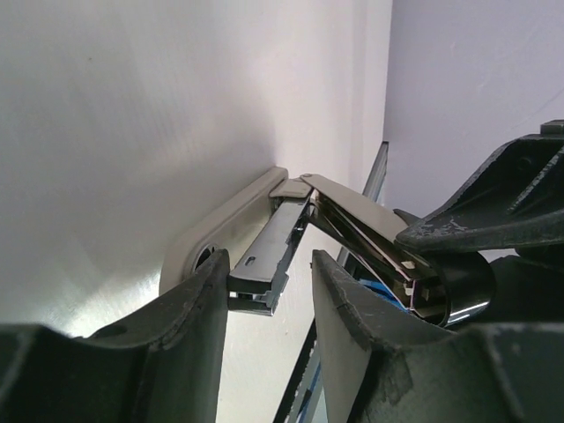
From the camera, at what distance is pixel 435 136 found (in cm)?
77.1

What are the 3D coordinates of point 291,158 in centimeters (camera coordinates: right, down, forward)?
(0.7, -4.0, 28.5)

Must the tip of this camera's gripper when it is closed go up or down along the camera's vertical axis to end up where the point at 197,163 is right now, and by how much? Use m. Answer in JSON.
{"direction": "up", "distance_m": 0.040}

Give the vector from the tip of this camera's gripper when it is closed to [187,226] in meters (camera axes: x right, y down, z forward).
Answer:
(-0.038, -0.012, 0.023)

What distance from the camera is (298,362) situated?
1.320 feet

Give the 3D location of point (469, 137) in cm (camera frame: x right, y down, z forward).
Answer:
(36.7, -14.6, 75.0)

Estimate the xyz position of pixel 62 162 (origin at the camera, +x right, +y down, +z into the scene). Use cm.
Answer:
(-6.3, -1.4, 10.8)

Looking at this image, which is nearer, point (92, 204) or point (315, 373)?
point (92, 204)

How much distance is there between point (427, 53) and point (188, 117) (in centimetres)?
65.0

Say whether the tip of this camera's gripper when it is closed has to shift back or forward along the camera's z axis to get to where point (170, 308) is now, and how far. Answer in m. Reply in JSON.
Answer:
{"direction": "back", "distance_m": 0.063}

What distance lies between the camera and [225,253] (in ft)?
0.446

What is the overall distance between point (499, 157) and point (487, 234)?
53mm

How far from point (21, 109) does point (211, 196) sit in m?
0.101

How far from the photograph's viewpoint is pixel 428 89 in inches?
28.37

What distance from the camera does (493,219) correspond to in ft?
0.444

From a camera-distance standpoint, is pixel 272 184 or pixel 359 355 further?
pixel 272 184

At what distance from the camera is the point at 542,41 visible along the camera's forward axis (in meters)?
0.618

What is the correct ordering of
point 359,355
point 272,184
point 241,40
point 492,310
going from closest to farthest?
point 359,355 → point 492,310 → point 241,40 → point 272,184

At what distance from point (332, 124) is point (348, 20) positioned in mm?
103

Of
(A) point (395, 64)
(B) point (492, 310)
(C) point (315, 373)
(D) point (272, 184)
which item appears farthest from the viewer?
(A) point (395, 64)

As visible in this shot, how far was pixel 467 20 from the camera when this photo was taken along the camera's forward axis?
633 mm

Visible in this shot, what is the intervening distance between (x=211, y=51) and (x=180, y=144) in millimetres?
46

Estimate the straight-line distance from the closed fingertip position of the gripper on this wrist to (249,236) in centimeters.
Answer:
4.1

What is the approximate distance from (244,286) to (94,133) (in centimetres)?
7.0

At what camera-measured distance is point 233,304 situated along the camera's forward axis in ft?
0.441

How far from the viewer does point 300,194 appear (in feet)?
0.694

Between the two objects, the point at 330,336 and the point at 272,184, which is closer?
the point at 330,336
